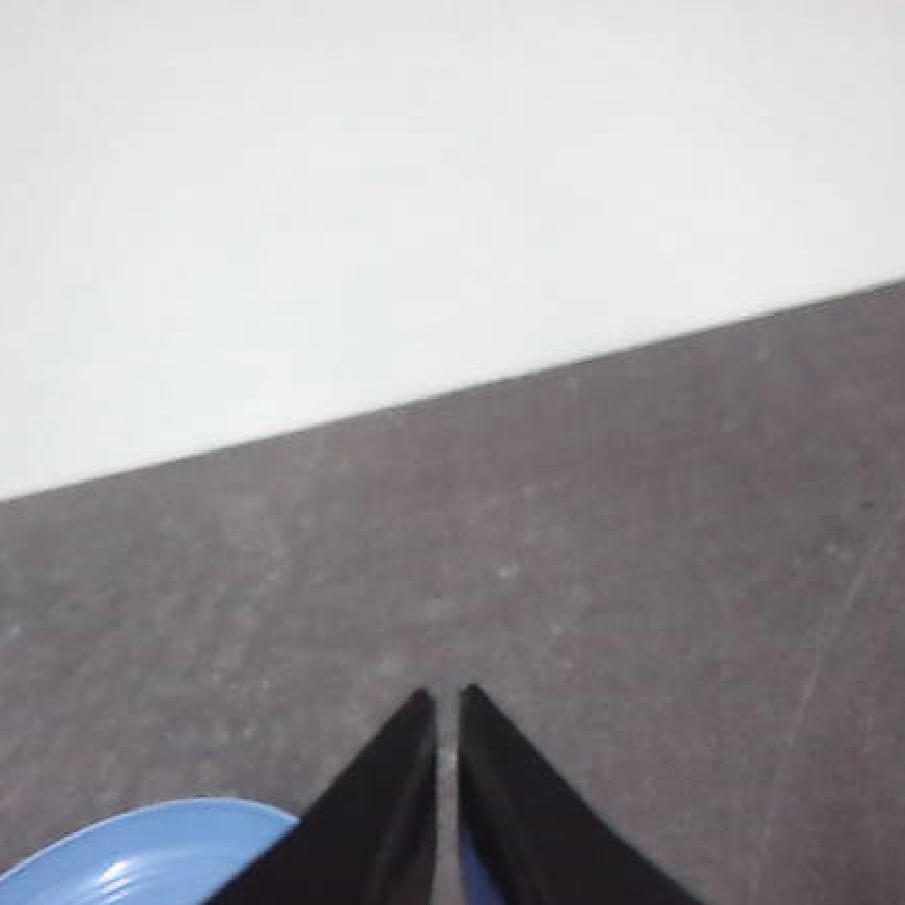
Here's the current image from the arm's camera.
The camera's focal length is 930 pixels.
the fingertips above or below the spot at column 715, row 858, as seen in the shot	above
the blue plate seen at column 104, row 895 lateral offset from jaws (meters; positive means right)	-0.139
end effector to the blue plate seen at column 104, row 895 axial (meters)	0.197
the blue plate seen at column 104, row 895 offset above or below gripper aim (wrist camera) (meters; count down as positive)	+0.222
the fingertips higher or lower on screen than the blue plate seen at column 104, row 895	higher
